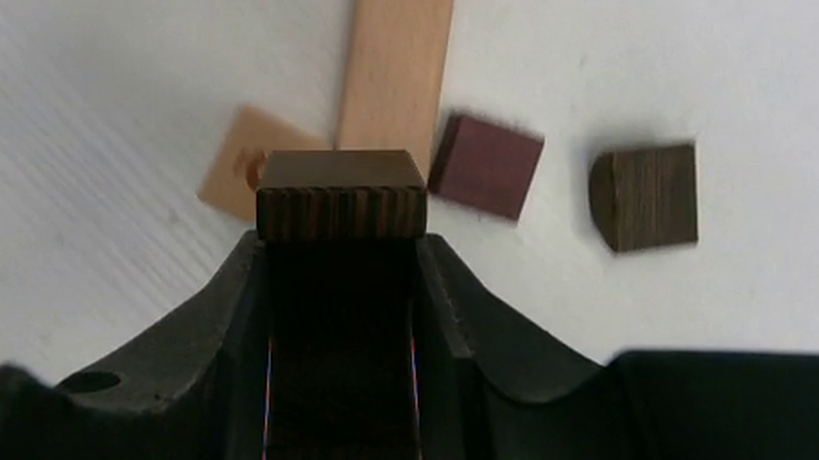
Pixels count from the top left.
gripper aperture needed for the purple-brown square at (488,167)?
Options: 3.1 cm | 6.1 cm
3.1 cm
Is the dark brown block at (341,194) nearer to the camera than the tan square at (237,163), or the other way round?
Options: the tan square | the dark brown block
the dark brown block
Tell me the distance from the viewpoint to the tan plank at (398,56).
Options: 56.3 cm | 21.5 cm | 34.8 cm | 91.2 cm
21.5 cm
